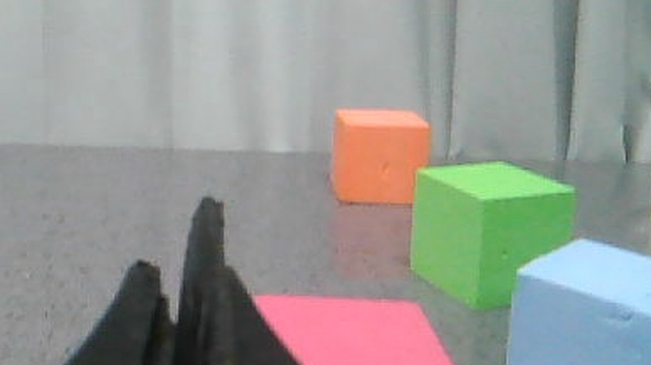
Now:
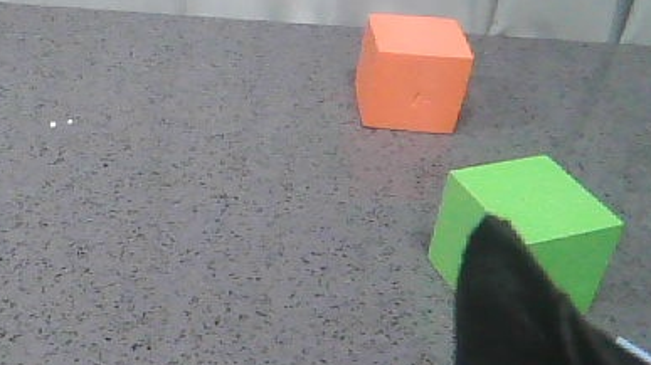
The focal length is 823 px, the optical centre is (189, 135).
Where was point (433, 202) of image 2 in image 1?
[410, 240]
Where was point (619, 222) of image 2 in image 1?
[571, 190]
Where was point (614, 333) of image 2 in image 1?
hidden
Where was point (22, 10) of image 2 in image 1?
[24, 146]
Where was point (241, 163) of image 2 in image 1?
[230, 222]
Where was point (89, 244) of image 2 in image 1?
[91, 265]
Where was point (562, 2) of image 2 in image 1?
[508, 121]
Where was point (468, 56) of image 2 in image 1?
[425, 125]
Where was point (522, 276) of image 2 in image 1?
on the gripper
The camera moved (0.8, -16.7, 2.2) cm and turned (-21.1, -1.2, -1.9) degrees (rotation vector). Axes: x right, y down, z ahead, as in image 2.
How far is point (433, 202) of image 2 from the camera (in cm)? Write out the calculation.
In image 1: (410, 240)
Lens distortion: small
Corrected for the turn = (410, 240) rotated by (21.1, 1.2, 1.9) degrees = (435, -60)
Shift in y = -60 - 202 = -262 px
Pixels from centre = -60 - 135 = -195 px
Depth = (focal length * move down - pixels from centre * move ahead) / shift = (823 * (-16.7) - (-195) * 2.2) / (-262) = (-13744.1 - (-429)) / (-262) = -13315.1 / (-262) = 50.8 cm
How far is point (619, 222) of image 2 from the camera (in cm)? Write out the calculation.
In image 1: (571, 190)
Lens distortion: small
Corrected for the turn = (571, 190) rotated by (21.1, 1.2, 1.9) degrees = (612, -108)
Shift in y = -108 - 222 = -330 px
Pixels from centre = -108 - 135 = -243 px
Depth = (focal length * move down - pixels from centre * move ahead) / shift = (823 * (-16.7) - (-243) * 2.2) / (-330) = (-13744.1 - (-534.6)) / (-330) = -13209.5 / (-330) = 40.0 cm
